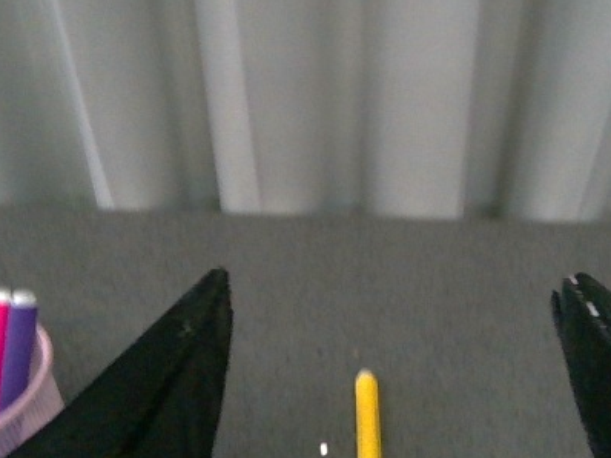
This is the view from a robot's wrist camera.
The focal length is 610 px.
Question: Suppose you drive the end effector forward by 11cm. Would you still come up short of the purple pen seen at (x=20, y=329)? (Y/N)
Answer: Y

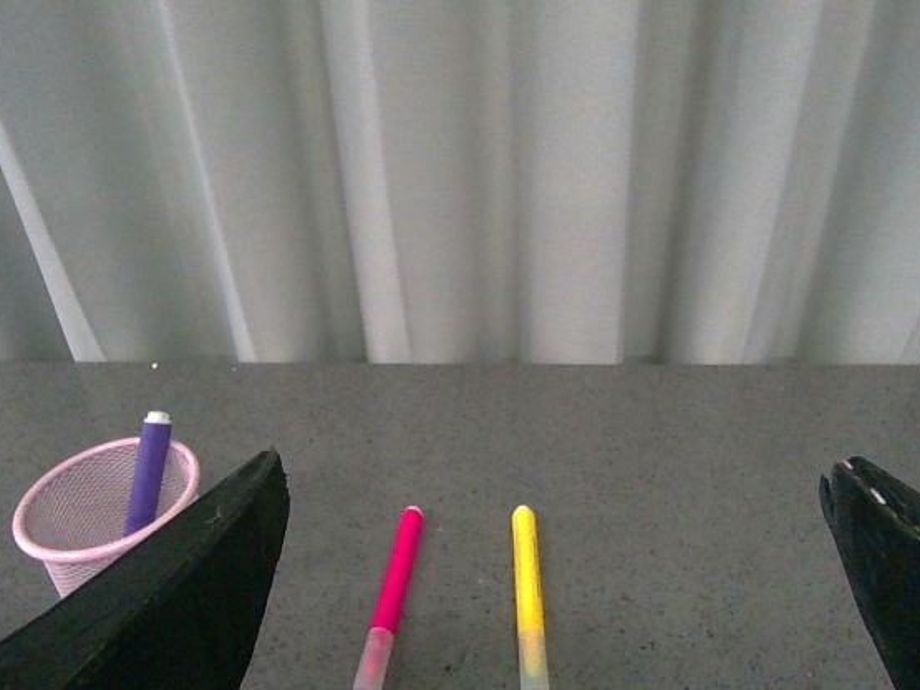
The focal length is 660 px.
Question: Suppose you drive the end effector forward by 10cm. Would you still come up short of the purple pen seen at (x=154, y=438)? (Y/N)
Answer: Y

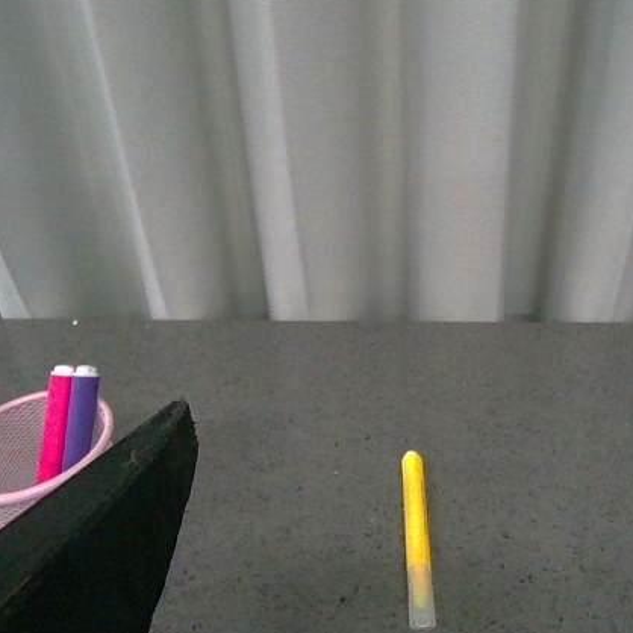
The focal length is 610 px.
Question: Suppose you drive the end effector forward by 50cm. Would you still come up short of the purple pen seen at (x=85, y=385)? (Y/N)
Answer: N

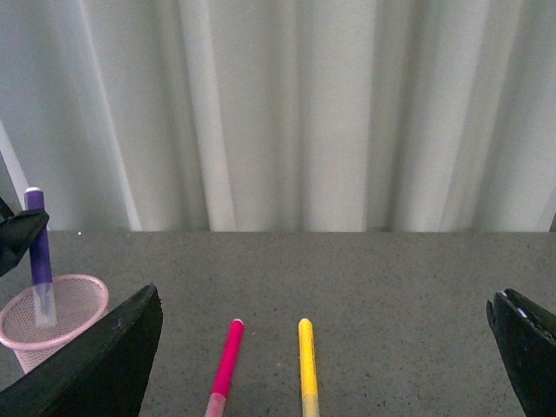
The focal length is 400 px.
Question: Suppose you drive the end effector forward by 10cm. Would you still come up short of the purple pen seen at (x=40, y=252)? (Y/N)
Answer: Y

